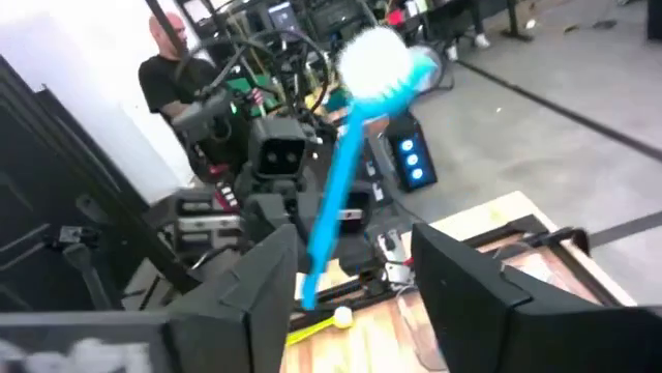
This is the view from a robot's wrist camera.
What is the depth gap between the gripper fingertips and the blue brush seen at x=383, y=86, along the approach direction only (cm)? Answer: I'd say 7.0 cm.
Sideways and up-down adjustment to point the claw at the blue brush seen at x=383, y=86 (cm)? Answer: Just 1.5 cm to the right and 4.3 cm up.
